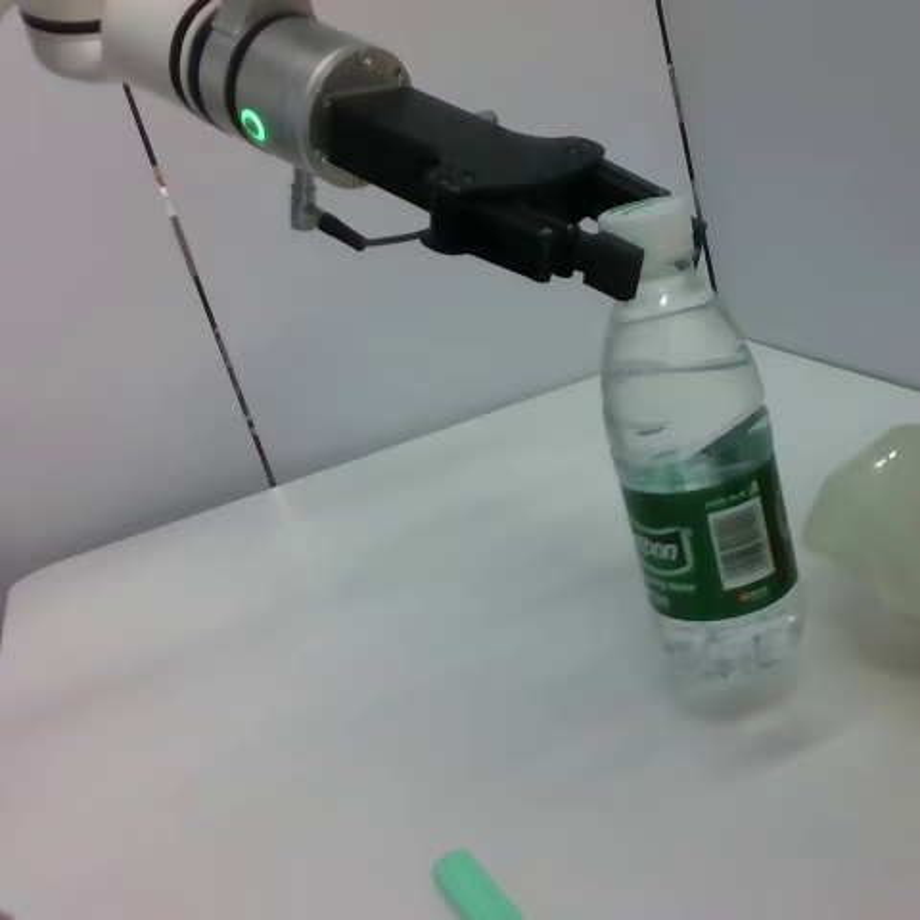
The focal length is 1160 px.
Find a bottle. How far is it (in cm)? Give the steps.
Location: (687, 422)
Edge pixels: (618, 469), (770, 440)
Size in the image = √((770 - 618)² + (469 - 440)²) = 155 px
Actual size ≈ 5.9 cm
Depth = focal length × actual size / size in the image = 1160 × 5.9 / 155 = 44.2 cm
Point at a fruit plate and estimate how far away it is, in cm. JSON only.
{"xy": [909, 508], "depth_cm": 56.4}
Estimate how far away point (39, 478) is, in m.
0.848
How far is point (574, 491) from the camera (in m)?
0.752
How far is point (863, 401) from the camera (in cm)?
79.0
